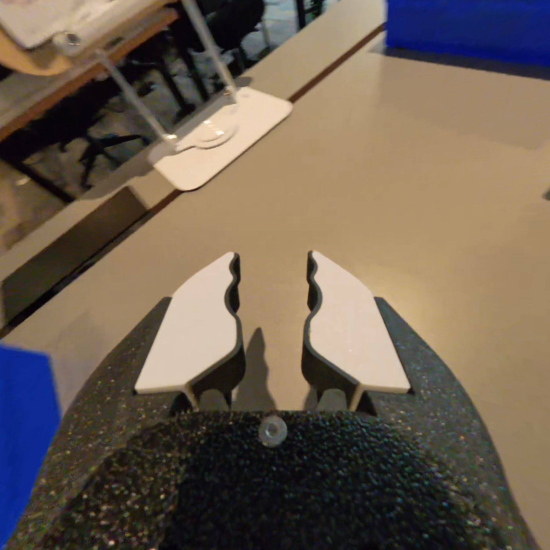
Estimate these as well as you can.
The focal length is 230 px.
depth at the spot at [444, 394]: 6.1 cm
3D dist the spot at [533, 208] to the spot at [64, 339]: 51.8 cm
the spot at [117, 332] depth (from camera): 26.8 cm
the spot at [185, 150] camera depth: 38.9 cm
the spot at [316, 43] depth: 44.4 cm
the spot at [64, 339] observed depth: 28.2 cm
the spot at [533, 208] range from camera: 21.1 cm
